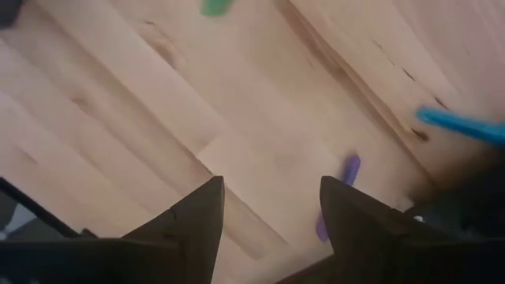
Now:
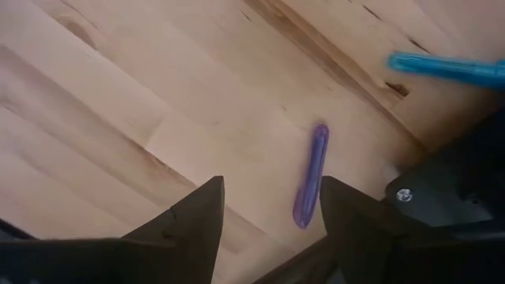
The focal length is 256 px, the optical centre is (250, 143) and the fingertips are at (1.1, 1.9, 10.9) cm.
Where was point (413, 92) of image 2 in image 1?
[433, 139]
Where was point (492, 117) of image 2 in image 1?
[495, 168]
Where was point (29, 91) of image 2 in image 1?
[104, 95]
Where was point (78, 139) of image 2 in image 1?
[137, 141]
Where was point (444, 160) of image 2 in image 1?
[454, 198]
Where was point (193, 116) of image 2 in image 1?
[246, 135]
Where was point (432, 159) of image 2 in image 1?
[444, 196]
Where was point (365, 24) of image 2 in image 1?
[402, 83]
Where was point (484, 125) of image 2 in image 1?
[489, 173]
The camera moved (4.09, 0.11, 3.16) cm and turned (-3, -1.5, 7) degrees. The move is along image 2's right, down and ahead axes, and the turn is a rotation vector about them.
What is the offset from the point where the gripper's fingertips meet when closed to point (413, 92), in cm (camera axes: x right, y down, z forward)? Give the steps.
In image 1: (433, 139)
Lens distortion: small
Without the rotation = (433, 139) rotated by (3, 1.5, -7) degrees = (441, 102)
Disparity in x = 441 − 413 = 28 px
Pixels from centre = 441 − 250 = 191 px
Depth = (focal length × move right − pixels from centre × move ahead) / disparity = (256 × 4.09 − 191 × 3.16) / 28 = (1047.04 − 603.56) / 28 = 443.48 / 28 = 15.8 cm
Right of the camera = (x − centre x) × depth / focal length = (413 − 250) × 15.8 / 256 = 10.1 cm
Down from the camera = (y − centre y) × depth / focal length = (92 − 143) × 15.8 / 256 = -3.1 cm
From the fingertips = (right, down, depth) − fingertips = (10.1, -3.1, 15.8) − (1.1, 1.9, 10.9) = (9.0, -5.0, 4.9) cm
Would closing now pinch that exact spot? no
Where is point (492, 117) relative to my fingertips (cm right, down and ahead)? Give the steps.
In image 1: (495, 168)
Lens distortion: small, but the parallax is too slight for a reliable depth
Depth by eye ≈ 13.6 cm
Right of the camera = (x − centre x) × depth / focal length = (492 − 250) × 13.6 / 256 = 12.9 cm
Down from the camera = (y − centre y) × depth / focal length = (117 − 143) × 13.6 / 256 = -1.4 cm
From the fingertips = (right, down, depth) − fingertips = (12.9, -1.4, 13.6) − (1.1, 1.9, 10.9) = (11.8, -3.3, 2.7) cm
Would closing now pinch that exact spot? no
